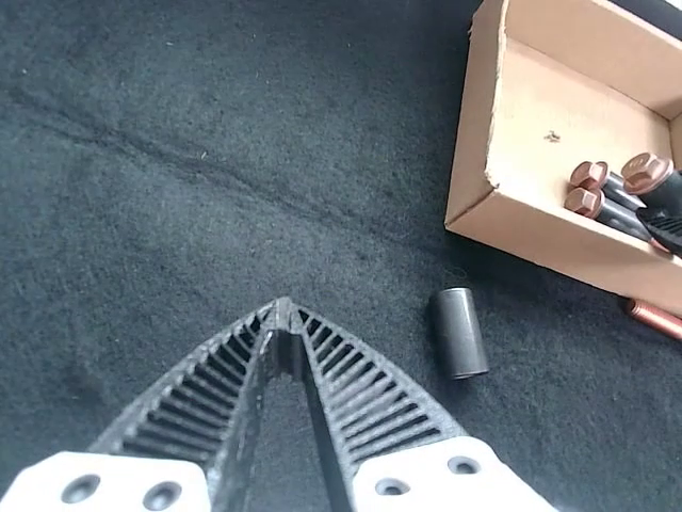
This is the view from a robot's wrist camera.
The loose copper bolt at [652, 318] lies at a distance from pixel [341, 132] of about 6.7 in.
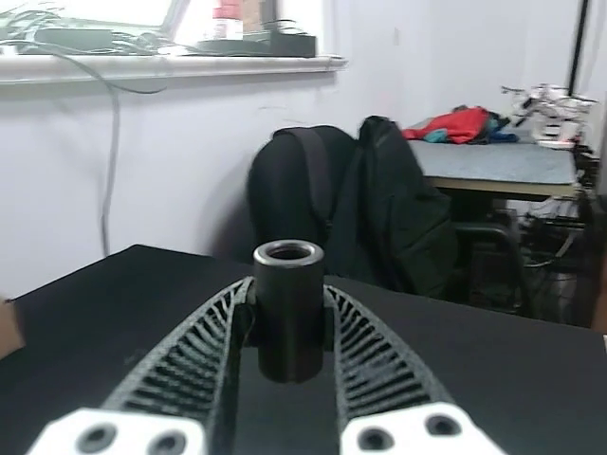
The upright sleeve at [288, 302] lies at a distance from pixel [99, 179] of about 21.5 in.
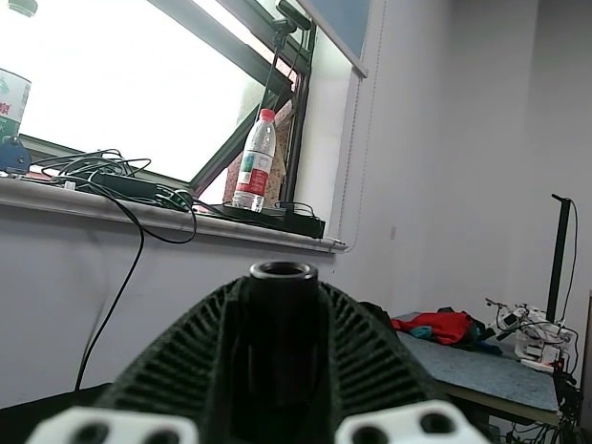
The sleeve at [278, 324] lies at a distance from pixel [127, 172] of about 23.6 in.
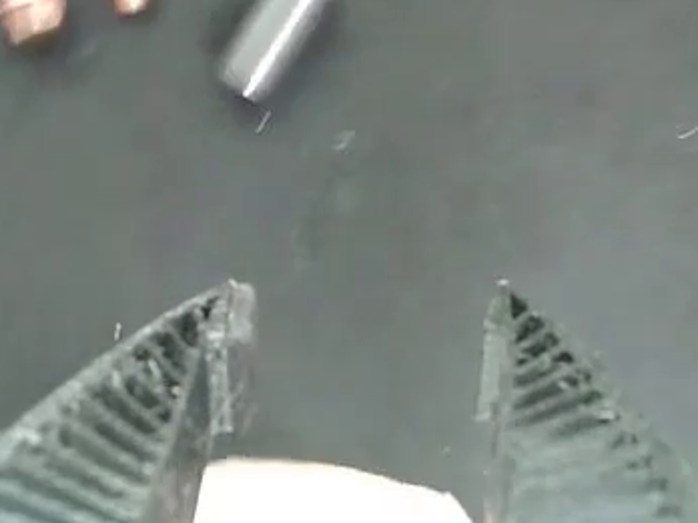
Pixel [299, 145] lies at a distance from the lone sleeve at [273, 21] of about 1.5 in.
